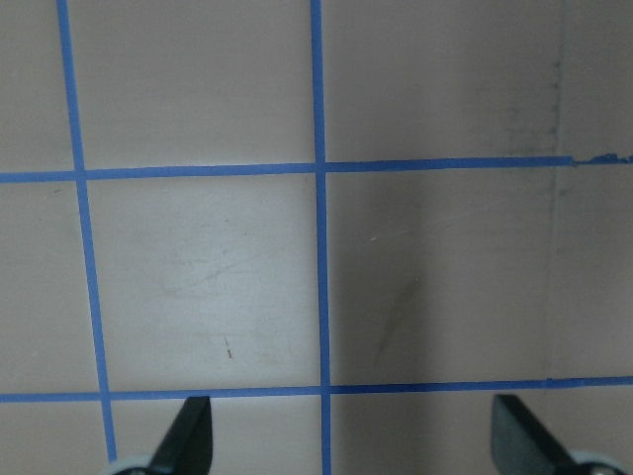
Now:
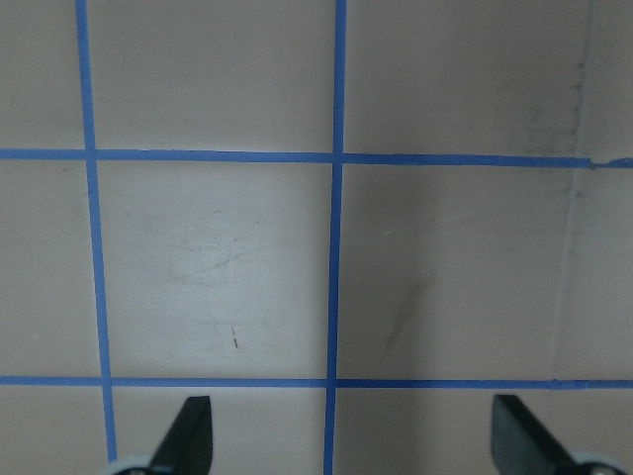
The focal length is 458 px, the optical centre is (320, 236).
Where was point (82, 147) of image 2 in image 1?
[72, 169]
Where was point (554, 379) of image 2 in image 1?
[549, 378]
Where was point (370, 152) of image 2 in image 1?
[352, 160]
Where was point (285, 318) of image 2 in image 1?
[277, 327]
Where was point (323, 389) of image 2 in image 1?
[318, 396]
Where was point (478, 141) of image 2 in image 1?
[458, 144]
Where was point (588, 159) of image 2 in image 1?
[570, 157]
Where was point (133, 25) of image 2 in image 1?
[115, 48]
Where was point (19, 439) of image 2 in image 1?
[22, 456]
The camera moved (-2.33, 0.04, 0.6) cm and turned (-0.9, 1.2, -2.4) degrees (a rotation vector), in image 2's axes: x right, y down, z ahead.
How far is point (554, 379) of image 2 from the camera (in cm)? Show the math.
In image 1: (549, 378)
Lens distortion: small
With the camera's turn undone = (549, 378) rotated by (0.9, -1.2, 2.4) degrees = (530, 378)
Parallax in x = 530 - 554 = -24 px
Pixels from centre = 530 - 320 = 210 px
Depth = (focal length * move right - pixels from centre * move ahead) / parallax = (458 * (-2.33) - 210 * 0.6) / (-24) = (-1067.14 - 126) / (-24) = -1193.14 / (-24) = 49.7 cm
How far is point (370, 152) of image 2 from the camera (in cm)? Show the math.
In image 1: (352, 160)
Lens distortion: small
With the camera's turn undone = (352, 160) rotated by (0.9, -1.2, 2.4) degrees = (346, 154)
Parallax in x = 346 - 370 = -24 px
Pixels from centre = 346 - 320 = 26 px
Depth = (focal length * move right - pixels from centre * move ahead) / parallax = (458 * (-2.33) - 26 * 0.6) / (-24) = (-1067.14 - 15.6) / (-24) = -1082.74 / (-24) = 45.1 cm
